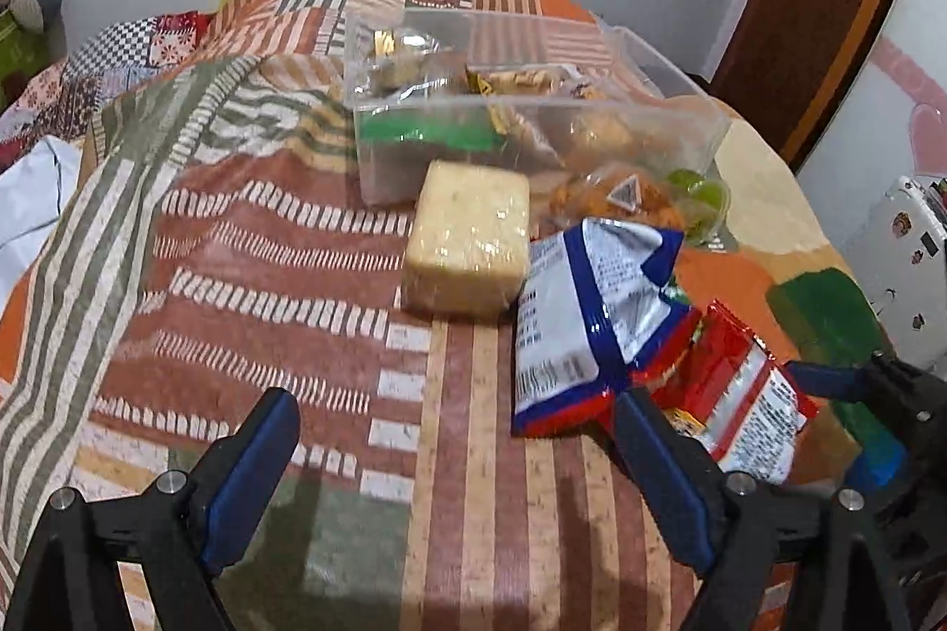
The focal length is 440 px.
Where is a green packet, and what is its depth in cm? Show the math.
Location: (466, 131)
Opposite edges: (358, 129), (496, 130)
Apparent size = √((496 - 358)² + (130 - 129)²) = 138 px
True size ≈ 7.5 cm
Depth = focal length × true size / apparent size = 440 × 7.5 / 138 = 23.9 cm
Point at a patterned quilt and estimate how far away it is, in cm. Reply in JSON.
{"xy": [435, 572], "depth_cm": 12.8}
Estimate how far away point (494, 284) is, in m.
0.194
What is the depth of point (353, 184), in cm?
27.1
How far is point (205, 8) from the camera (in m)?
1.134
